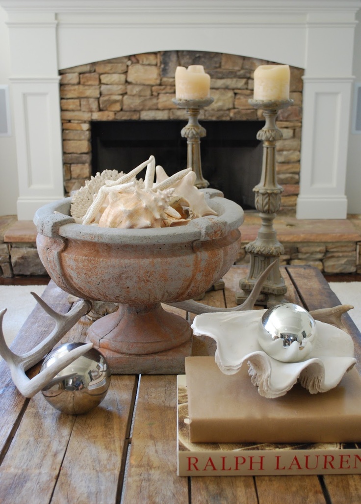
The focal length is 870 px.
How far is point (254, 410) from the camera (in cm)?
135.0
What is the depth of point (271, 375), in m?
1.367
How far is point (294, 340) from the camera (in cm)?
138.9
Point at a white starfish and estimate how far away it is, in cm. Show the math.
Pixel: (130, 186)
Edge pixels: (83, 217), (190, 168)
Apparent span = √((190 − 83)² + (217 − 168)²) = 118 px
Physical span ≈ 21.8 cm
Distance = focal length × physical span ÷ apparent span = 870 × 21.8 ÷ 118 = 160.7 cm
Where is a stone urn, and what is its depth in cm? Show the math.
Pixel: (140, 278)
Edge pixels: (51, 277), (226, 272)
Apparent span = √((226 − 51)² + (277 − 272)²) = 175 px
Physical span ≈ 30.8 cm
Distance = focal length × physical span ÷ apparent span = 870 × 30.8 ÷ 175 = 153.1 cm
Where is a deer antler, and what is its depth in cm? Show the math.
Pixel: (252, 299)
Edge pixels: (167, 303), (352, 308)
Apparent span = √((352 − 167)² + (308 − 303)²) = 185 px
Physical span ≈ 36.7 cm
Distance = focal length × physical span ÷ apparent span = 870 × 36.7 ÷ 185 = 172.6 cm
